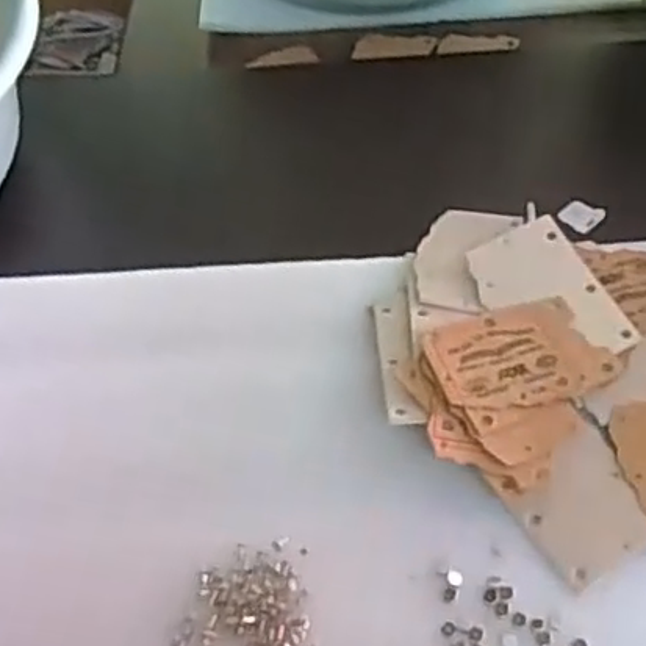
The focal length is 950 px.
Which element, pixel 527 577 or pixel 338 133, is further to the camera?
pixel 338 133

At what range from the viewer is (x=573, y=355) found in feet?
1.42

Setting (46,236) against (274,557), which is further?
(46,236)

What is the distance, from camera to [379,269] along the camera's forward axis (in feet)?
1.61

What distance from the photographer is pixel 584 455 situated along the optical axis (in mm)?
412

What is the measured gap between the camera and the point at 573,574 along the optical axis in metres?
0.39

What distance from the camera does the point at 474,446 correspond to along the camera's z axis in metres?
0.41

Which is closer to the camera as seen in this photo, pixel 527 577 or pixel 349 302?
pixel 527 577

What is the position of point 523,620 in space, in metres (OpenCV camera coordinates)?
(0.081, 0.120, 0.378)

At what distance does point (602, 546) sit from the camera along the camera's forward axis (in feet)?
1.28

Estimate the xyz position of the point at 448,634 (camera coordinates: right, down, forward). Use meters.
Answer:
(0.051, 0.125, 0.378)

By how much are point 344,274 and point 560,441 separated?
0.489 feet

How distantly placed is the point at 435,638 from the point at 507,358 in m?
0.13

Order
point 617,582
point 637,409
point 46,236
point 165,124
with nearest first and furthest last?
point 617,582 < point 637,409 < point 46,236 < point 165,124

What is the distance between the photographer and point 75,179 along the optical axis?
64.7cm

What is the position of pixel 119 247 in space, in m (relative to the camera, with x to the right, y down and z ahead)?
(-0.131, -0.049, 0.642)

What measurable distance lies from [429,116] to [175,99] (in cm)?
18.7

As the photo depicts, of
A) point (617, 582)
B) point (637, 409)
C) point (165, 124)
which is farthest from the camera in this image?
point (165, 124)

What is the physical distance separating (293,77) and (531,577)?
45.6 centimetres

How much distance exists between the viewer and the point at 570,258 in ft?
1.54

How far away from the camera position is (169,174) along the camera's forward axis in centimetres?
68.6

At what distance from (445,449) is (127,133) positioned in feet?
1.24

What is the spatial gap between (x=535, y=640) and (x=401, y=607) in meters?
0.06
